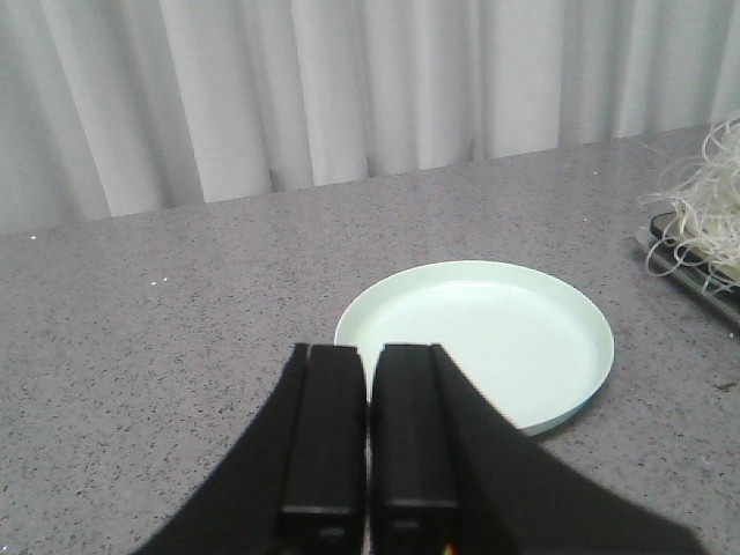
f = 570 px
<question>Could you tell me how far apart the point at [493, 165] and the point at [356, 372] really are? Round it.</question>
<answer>Around 0.64 metres, point to point.</answer>
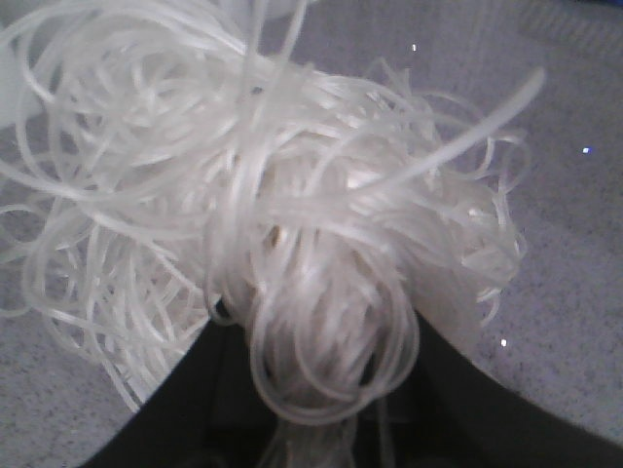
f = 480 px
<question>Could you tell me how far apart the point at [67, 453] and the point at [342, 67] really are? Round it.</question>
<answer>Around 0.43 metres, point to point.</answer>
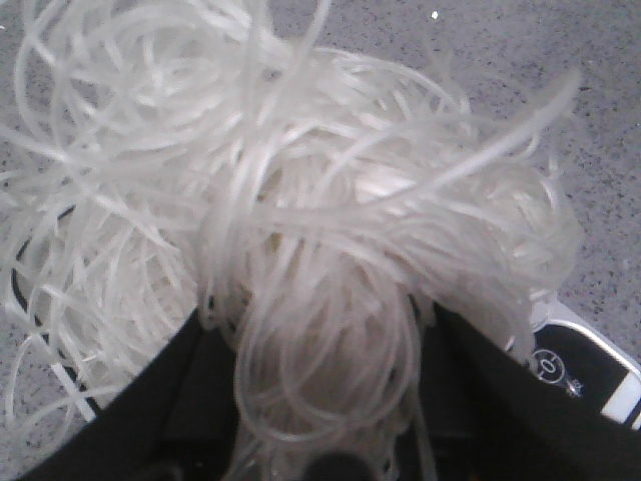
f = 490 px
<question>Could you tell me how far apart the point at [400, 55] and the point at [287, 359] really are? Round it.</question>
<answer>Around 0.23 metres, point to point.</answer>
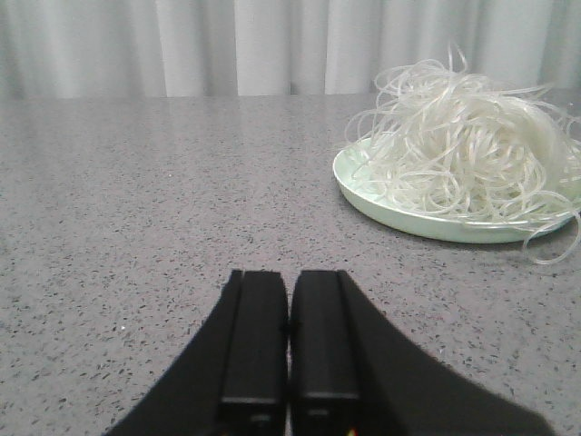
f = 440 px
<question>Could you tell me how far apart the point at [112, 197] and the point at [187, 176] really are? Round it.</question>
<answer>Around 0.07 metres, point to point.</answer>
